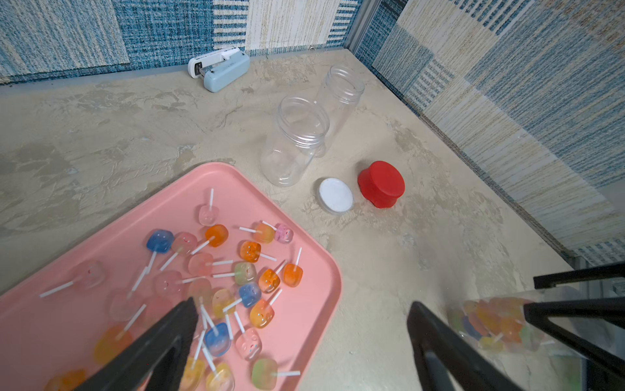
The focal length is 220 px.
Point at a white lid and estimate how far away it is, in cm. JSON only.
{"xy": [335, 195], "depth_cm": 31.7}
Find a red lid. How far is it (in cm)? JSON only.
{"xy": [381, 182], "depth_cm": 33.5}
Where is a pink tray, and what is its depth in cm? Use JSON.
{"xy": [314, 305], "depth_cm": 24.0}
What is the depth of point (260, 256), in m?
0.245
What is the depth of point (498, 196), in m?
0.473
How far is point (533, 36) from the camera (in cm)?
39.4
